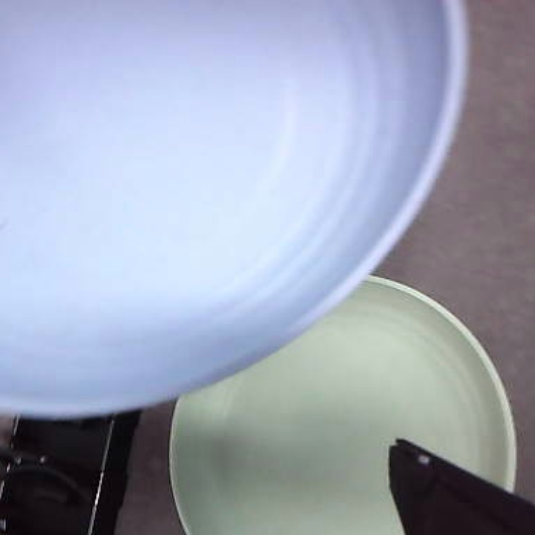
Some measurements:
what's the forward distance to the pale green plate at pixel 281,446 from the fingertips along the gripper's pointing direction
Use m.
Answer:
approx. 0.230 meters
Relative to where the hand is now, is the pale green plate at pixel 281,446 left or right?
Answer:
right
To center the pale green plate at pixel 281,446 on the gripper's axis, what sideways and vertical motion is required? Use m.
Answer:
0.064 meters right; 0.130 meters down
